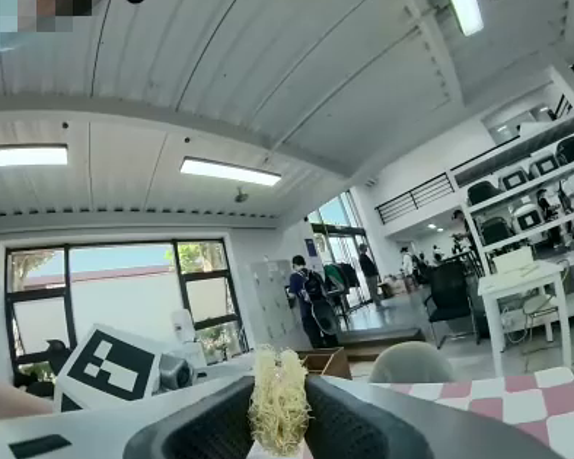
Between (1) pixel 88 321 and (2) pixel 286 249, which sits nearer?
(1) pixel 88 321

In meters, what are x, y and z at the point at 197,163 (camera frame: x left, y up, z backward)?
(0.850, 0.647, -2.032)

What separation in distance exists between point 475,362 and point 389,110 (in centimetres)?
293.9

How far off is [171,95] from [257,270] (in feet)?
8.519

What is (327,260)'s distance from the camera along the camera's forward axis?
198.11 inches

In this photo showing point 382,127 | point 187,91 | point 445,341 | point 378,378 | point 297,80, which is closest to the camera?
point 378,378

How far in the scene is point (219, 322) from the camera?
11.542ft

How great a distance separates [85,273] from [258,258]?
2.955 m

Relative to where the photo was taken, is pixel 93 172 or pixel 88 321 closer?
pixel 93 172

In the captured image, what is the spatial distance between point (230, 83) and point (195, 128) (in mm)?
503

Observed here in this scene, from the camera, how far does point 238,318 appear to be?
12.364 feet

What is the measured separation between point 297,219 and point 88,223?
3.516 metres

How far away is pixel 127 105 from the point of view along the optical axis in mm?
1509

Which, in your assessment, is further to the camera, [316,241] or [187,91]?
[316,241]

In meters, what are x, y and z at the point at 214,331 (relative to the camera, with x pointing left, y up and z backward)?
(1.252, -1.727, -3.399)

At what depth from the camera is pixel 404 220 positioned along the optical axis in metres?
4.938

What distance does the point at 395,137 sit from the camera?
2947mm

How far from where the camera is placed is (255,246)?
167.99 inches

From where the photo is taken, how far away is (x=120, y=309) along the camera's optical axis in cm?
263.6

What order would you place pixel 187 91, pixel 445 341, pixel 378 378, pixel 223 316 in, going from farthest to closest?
1. pixel 223 316
2. pixel 445 341
3. pixel 187 91
4. pixel 378 378

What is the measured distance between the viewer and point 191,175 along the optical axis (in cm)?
273.2

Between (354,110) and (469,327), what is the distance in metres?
2.973

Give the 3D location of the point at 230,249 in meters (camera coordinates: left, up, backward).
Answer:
(1.019, -0.356, -3.911)
